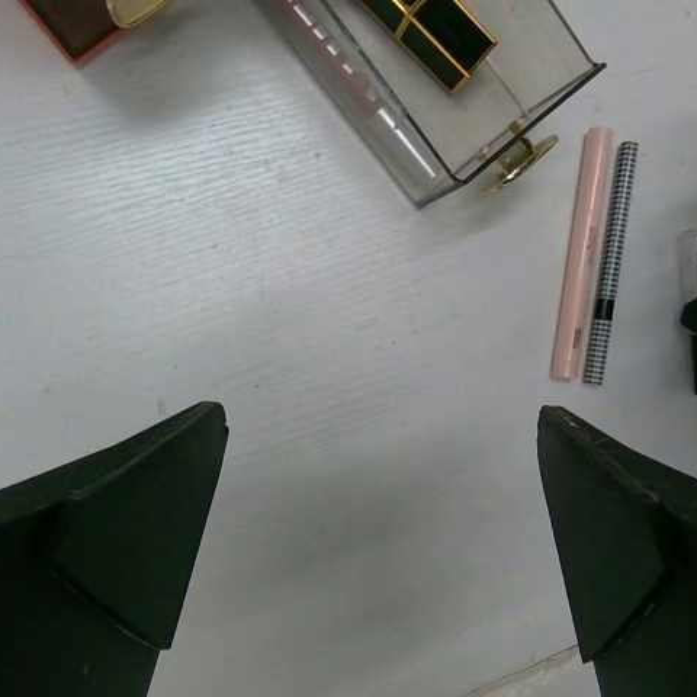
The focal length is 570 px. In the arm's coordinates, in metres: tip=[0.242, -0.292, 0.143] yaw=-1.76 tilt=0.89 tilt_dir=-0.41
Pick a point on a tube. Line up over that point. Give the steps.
Tube: at (694, 269)
Where the gripper would land: (318, 382)
Gap right in the picture ≈ 0.208 m
Gap up in the picture ≈ 0.061 m
Picture right, in the arm's axes = (cos(yaw), sin(yaw)) = (cos(-1.76), sin(-1.76)) = (-0.188, -0.982)
Picture up, in the arm's axes = (-sin(yaw), cos(yaw)) = (0.982, -0.188)
Move = gap right * picture right + gap up * picture up = 0.208 * (-0.188, -0.982) + 0.061 * (0.982, -0.188) = (0.021, -0.216) m
Goal = tip + move = (0.242, -0.292) + (0.021, -0.216) = (0.263, -0.508) m
Distance to move = sqrt(0.021^2 + (-0.216)^2) = 0.217 m
Lined up already (within 0.02 m)? 0.217 >= 0.02, so no
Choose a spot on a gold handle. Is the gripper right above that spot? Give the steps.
Gold handle: at (522, 157)
Where the gripper would land: (318, 382)
Gap right in the picture ≈ 0.083 m
Gap up in the picture ≈ 0.101 m
Picture right, in the arm's axes = (cos(yaw), sin(yaw)) = (cos(-1.76), sin(-1.76)) = (-0.188, -0.982)
Picture up, in the arm's axes = (-sin(yaw), cos(yaw)) = (0.982, -0.188)
Move = gap right * picture right + gap up * picture up = 0.083 * (-0.188, -0.982) + 0.101 * (0.982, -0.188) = (0.084, -0.100) m
Goal = tip + move = (0.242, -0.292) + (0.084, -0.100) = (0.326, -0.392) m
Distance to move = sqrt(0.084^2 + (-0.100)^2) = 0.131 m
Lined up (within 0.02 m)? 0.131 >= 0.02, so no
